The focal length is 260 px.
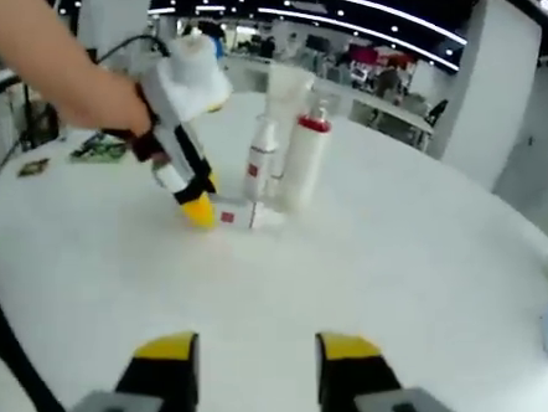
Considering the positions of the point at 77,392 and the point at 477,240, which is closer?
the point at 77,392

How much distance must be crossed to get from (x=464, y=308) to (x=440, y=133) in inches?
111.83

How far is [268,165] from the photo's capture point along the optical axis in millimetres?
324

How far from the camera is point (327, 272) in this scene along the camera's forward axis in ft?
0.912

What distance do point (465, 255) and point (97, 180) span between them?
2.084 ft

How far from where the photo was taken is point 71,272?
193 millimetres

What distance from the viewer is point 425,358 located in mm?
198

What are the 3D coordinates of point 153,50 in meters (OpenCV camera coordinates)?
(-1.755, -2.369, 3.072)

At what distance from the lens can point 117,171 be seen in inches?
14.01

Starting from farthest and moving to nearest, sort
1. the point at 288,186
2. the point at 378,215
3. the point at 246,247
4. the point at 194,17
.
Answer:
the point at 194,17, the point at 378,215, the point at 288,186, the point at 246,247

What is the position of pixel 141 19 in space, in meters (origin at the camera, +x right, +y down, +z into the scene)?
(-2.227, -3.333, 3.233)

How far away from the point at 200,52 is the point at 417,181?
0.622 meters

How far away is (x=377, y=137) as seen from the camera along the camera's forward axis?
0.918m

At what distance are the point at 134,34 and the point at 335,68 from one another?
3.491 m

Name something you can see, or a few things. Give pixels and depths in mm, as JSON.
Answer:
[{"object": "dark packet", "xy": [103, 147], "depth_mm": 412}, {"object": "standing group", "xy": [288, 147], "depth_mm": 337}]

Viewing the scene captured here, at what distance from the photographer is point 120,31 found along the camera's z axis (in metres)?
3.051

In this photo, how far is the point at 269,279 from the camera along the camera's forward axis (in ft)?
0.832

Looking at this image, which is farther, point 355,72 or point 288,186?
point 355,72
